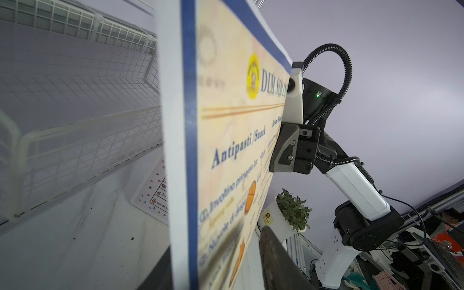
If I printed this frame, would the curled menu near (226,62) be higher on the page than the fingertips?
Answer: yes
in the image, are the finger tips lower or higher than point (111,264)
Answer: higher
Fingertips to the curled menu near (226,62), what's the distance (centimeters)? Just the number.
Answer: 8.6
